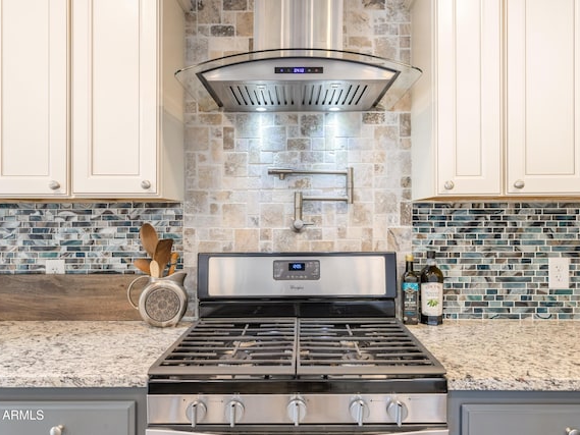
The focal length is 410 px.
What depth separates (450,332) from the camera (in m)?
1.61

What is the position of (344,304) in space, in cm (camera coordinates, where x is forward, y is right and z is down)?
(175, 23, 37)

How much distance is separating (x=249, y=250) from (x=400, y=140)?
849 mm

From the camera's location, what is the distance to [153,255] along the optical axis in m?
1.73

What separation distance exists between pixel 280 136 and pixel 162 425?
1.23 metres

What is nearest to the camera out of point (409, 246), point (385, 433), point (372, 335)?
point (385, 433)

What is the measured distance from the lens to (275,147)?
1871mm

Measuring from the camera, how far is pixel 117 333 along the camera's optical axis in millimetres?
1607

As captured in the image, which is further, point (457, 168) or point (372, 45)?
point (372, 45)

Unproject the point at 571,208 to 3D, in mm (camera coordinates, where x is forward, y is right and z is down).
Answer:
(1812, 1256, -41)

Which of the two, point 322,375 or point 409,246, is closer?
point 322,375

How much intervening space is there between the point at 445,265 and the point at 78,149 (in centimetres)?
159

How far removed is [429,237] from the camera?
1841 mm

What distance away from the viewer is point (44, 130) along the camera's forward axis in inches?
60.9

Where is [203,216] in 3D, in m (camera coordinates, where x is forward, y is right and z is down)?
(1.87, -0.39, 0.00)

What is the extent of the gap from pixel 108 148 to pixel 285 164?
0.73 metres

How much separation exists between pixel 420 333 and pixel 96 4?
5.74ft

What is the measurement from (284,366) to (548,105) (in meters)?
1.33

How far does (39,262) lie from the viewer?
187 centimetres

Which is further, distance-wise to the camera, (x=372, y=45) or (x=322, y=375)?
(x=372, y=45)

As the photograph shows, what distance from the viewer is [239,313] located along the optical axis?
175 cm

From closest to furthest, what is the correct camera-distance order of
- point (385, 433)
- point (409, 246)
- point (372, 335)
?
point (385, 433) → point (372, 335) → point (409, 246)

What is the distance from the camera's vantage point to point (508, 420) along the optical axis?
1147mm
